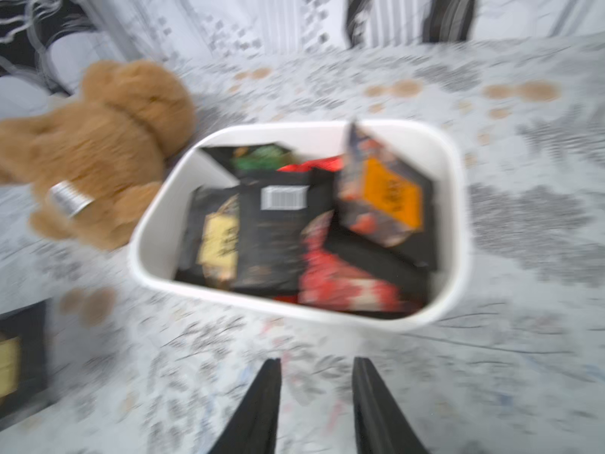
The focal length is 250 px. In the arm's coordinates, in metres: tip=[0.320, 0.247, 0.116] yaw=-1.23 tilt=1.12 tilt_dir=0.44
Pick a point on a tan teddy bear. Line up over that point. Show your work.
Tan teddy bear: at (89, 153)
Where the gripper would land: (348, 400)
Offset right in the picture ≈ -0.207 m
Offset up in the picture ≈ 0.166 m
Picture right, in the arm's axes = (cos(yaw), sin(yaw)) = (cos(-1.23), sin(-1.23)) = (0.334, -0.942)
Picture up, in the arm's axes = (-sin(yaw), cos(yaw)) = (0.942, 0.334)
Move = offset right × picture right + offset up × picture up = -0.207 × (0.334, -0.942) + 0.166 × (0.942, 0.334) = (0.087, 0.250) m
New position = tip + move = (0.320, 0.247) + (0.087, 0.250) = (0.407, 0.497) m
Distance to move = √(0.087² + 0.250²) = 0.265 m
Already lined up (within 0.02 m)? 0.265 ≥ 0.02, so no
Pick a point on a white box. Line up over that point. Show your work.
White box: at (424, 145)
Where the gripper would land: (348, 400)
Offset right in the picture ≈ 0.080 m
Offset up in the picture ≈ 0.159 m
Picture right, in the arm's axes = (cos(yaw), sin(yaw)) = (cos(-1.23), sin(-1.23)) = (0.334, -0.942)
Picture up, in the arm's axes = (-sin(yaw), cos(yaw)) = (0.942, 0.334)
Move = offset right × picture right + offset up × picture up = 0.080 × (0.334, -0.942) + 0.159 × (0.942, 0.334) = (0.176, -0.022) m
New position = tip + move = (0.320, 0.247) + (0.176, -0.022) = (0.496, 0.225) m
Distance to move = √(0.176² + (-0.022)²) = 0.177 m
Already lined up (within 0.02 m)? 0.177 ≥ 0.02, so no
